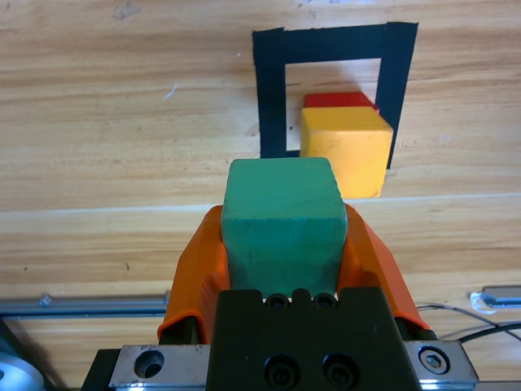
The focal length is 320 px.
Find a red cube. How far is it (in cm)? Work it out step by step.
Position in the image: (338, 99)
Edges: (305, 97), (371, 101)
Apparent span = √((371 - 305)² + (101 - 97)²) = 66 px
True span ≈ 4.3 cm
Depth = focal length × true span / apparent span = 320 × 4.3 / 66 = 20.8 cm
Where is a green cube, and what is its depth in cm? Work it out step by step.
Position in the image: (283, 216)
Edges: (222, 228), (347, 225)
Apparent span = √((347 - 222)² + (228 - 225)²) = 125 px
True span ≈ 4.1 cm
Depth = focal length × true span / apparent span = 320 × 4.1 / 125 = 10.5 cm
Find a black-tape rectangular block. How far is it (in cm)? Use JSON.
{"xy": [270, 98], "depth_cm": 22.2}
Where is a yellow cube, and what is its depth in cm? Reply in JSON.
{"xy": [343, 151], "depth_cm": 15.8}
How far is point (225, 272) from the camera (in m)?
0.109
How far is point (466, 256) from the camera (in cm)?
30.2
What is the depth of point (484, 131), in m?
0.233
